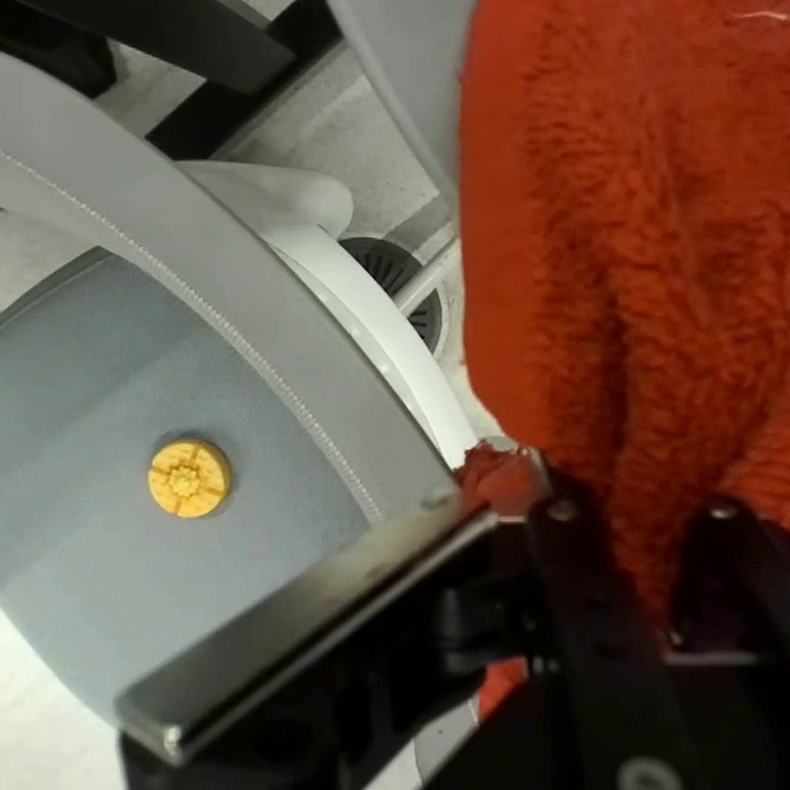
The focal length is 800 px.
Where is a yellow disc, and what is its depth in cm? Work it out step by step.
Location: (191, 473)
Endpoints: (148, 478), (230, 478)
Apparent size = 230 - 148 = 82 px
True size ≈ 7.5 cm
Distance from the camera = focal length * true size / apparent size = 800 * 7.5 / 82 = 73.2 cm
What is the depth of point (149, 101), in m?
1.061
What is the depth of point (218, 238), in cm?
26.4
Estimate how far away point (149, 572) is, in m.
0.771
